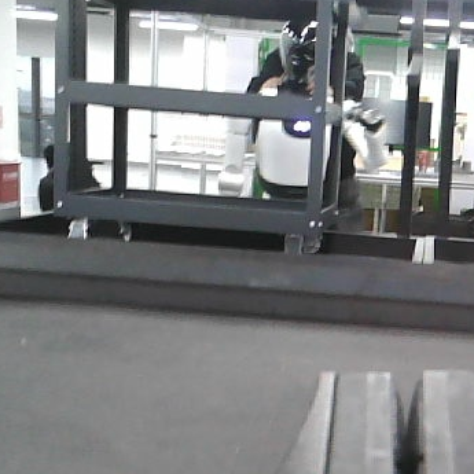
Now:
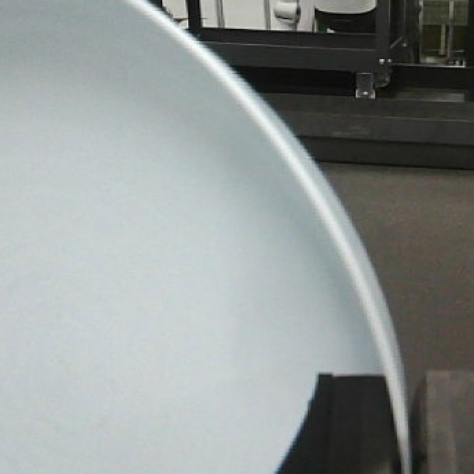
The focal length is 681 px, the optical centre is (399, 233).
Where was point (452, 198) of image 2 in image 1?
[381, 356]
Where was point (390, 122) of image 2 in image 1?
[314, 272]
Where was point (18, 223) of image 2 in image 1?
out of view
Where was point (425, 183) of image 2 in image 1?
[350, 340]
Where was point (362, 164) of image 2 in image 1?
[280, 318]
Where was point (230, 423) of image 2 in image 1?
out of view
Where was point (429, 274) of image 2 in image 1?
hidden
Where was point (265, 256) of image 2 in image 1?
out of view
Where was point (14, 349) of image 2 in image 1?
out of view
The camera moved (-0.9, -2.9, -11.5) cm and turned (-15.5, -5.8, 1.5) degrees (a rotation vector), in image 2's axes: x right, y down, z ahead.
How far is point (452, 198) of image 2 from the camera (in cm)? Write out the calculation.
In image 1: (381, 356)
Lens distortion: small
Corrected for the turn = (381, 356) rotated by (15.5, 5.8, -1.5) degrees = (451, 170)
Shift in y = 170 - 198 = -28 px
Pixels from centre = 170 - 233 = -63 px
Depth = (focal length · move down - pixels from centre · move ahead) / shift = (681 · (-2.9) - (-63) · (-11.5)) / (-28) = (-1974.9 - 724.5) / (-28) = -2699.4 / (-28) = 96.4 cm
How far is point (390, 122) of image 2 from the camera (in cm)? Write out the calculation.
In image 1: (314, 272)
Lens distortion: small
Corrected for the turn = (314, 272) rotated by (15.5, 5.8, -1.5) degrees = (381, 87)
Shift in y = 87 - 122 = -35 px
Pixels from centre = 87 - 233 = -146 px
Depth = (focal length · move down - pixels from centre · move ahead) / shift = (681 · (-2.9) - (-146) · (-11.5)) / (-35) = (-1974.9 - 1679) / (-35) = -3653.9 / (-35) = 104.4 cm
